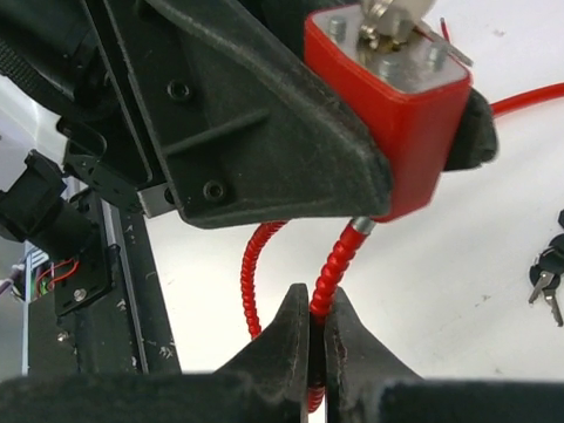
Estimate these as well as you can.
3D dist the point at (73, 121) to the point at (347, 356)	20.3 cm
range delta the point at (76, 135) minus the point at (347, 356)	16.1 cm
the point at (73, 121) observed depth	23.7 cm
